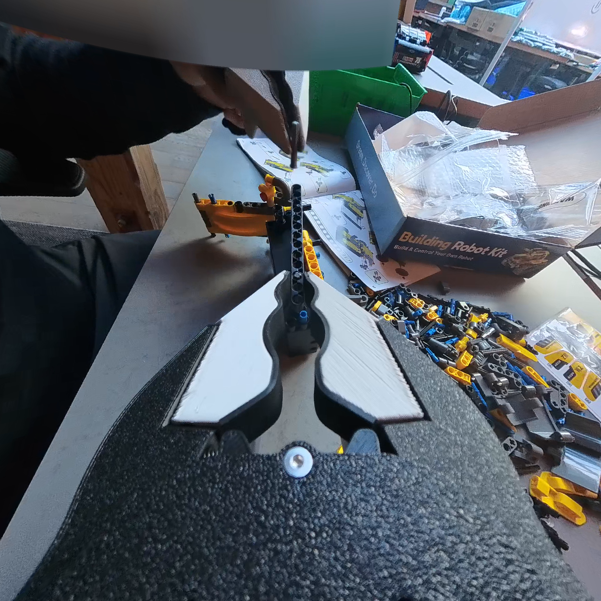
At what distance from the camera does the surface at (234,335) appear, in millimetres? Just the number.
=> 90
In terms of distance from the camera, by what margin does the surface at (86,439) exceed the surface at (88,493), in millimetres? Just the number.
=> 108
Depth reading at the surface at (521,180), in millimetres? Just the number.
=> 377
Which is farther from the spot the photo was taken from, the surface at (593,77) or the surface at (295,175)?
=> surface at (593,77)
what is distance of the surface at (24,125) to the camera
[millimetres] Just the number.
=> 270
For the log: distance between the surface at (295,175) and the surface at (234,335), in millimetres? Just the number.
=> 342
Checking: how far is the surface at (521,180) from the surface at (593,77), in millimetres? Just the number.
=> 3316
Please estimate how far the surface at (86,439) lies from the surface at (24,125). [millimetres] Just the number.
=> 337
